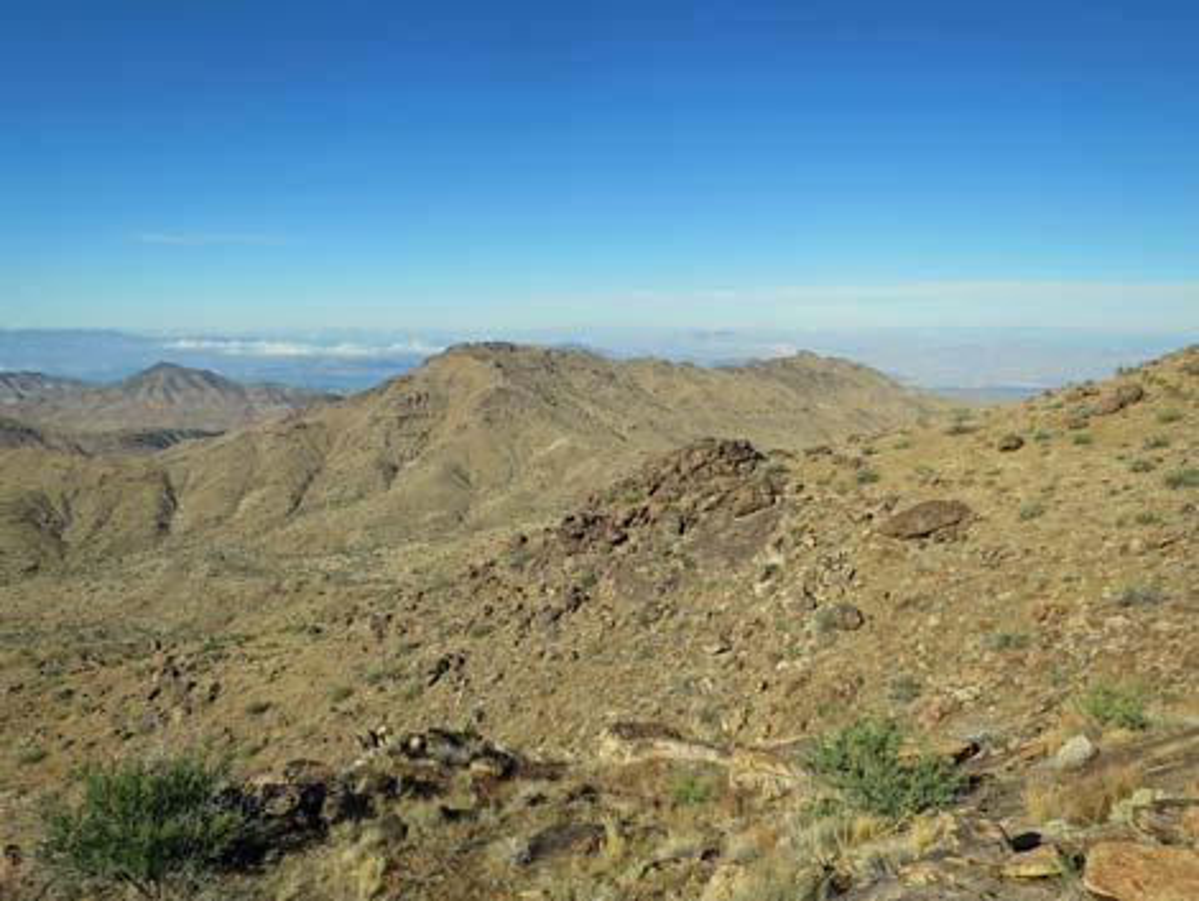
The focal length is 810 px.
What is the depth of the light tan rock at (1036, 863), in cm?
538.3
